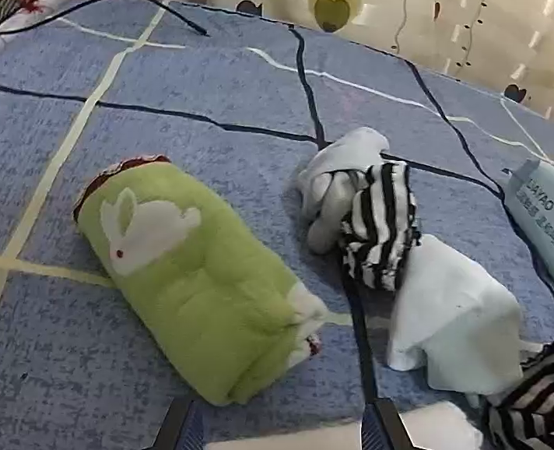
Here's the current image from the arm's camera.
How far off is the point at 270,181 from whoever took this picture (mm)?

287 mm

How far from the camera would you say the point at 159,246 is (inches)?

7.2 in

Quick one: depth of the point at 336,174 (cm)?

24.4 cm

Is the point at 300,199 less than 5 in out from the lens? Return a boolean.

false

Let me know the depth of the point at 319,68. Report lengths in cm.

47.7 cm

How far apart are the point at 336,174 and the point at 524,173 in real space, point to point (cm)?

20.4 cm

